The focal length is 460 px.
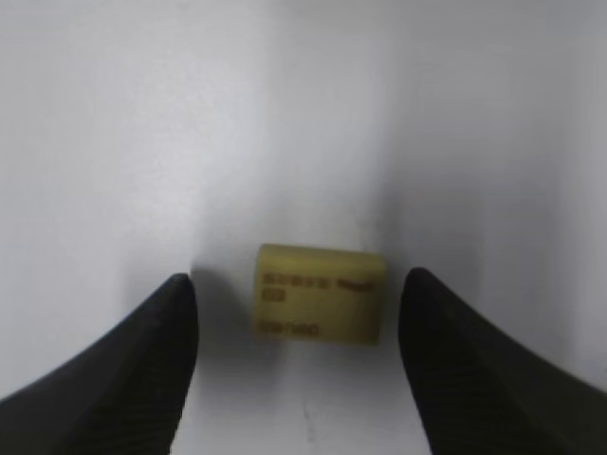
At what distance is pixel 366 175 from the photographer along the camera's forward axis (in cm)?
11.3

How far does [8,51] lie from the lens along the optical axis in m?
0.107

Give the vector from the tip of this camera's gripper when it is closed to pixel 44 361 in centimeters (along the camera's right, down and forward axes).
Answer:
(-6.7, 1.4, 0.2)

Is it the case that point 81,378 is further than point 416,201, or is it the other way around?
point 416,201

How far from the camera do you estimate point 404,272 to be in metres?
0.119

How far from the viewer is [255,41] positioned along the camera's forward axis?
0.107m

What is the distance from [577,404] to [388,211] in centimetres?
5.9

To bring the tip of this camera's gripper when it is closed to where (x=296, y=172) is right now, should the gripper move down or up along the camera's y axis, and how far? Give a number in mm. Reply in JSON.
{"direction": "up", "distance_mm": 35}

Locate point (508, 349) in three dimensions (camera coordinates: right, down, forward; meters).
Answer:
(0.036, 0.024, 0.082)

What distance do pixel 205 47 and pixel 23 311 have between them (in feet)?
0.266

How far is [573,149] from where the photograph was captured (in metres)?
0.111

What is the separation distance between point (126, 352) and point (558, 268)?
0.332 feet

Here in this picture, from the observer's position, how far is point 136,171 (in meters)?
0.113

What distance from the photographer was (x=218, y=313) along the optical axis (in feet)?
0.398

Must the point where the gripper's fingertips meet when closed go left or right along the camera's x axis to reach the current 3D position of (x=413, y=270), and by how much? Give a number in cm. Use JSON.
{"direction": "right", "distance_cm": 2.8}

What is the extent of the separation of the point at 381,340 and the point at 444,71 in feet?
0.227

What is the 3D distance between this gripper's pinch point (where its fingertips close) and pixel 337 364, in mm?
18

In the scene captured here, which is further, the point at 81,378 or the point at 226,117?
the point at 226,117

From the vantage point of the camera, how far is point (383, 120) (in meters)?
0.110

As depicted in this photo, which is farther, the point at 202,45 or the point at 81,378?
the point at 202,45

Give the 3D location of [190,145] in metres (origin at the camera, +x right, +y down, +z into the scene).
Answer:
(-0.028, -0.015, 0.111)

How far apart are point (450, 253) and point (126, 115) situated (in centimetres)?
8.5

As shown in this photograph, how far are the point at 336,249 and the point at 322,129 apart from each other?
3.0 centimetres

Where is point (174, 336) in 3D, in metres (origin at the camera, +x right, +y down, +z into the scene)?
(-0.028, 0.027, 0.101)

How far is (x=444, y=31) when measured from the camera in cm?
10.6
